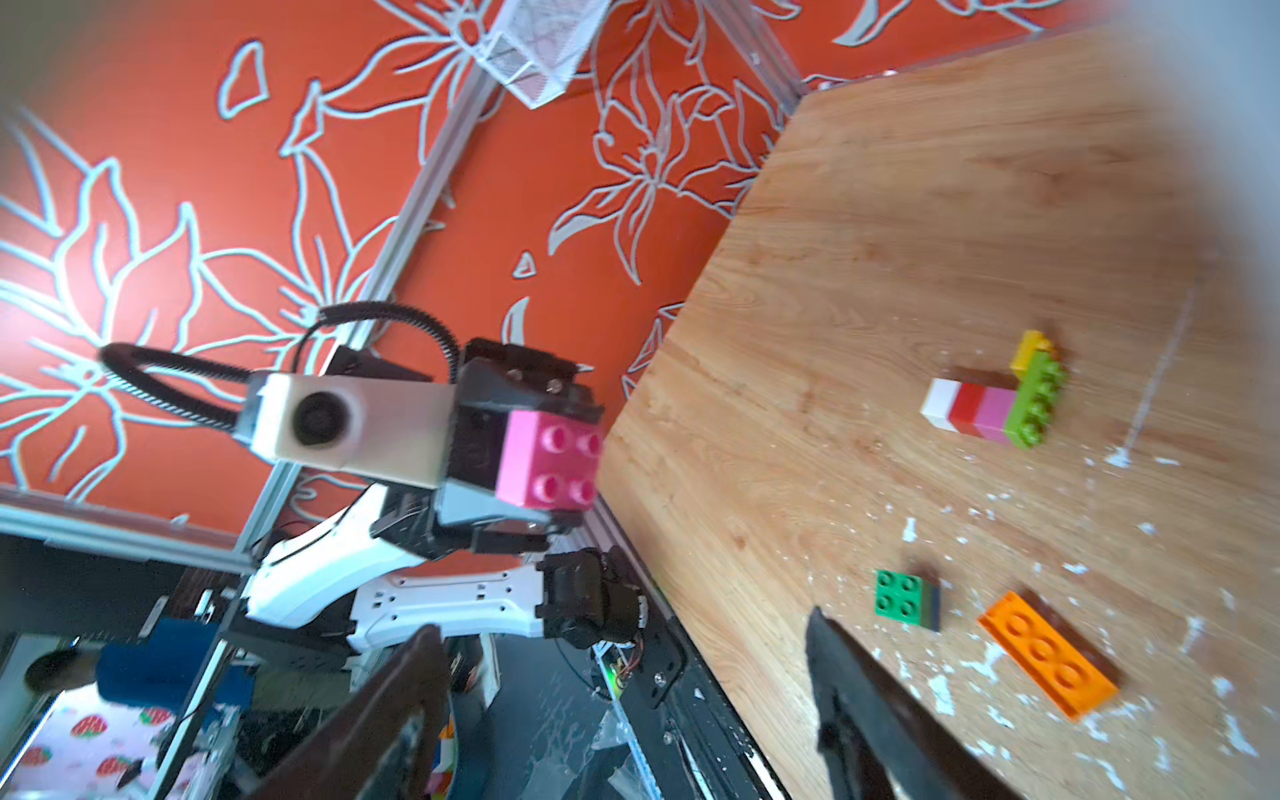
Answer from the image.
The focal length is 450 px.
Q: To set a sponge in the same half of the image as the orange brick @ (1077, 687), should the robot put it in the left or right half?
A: Right.
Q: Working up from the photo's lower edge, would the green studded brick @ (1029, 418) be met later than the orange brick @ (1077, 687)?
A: Yes.
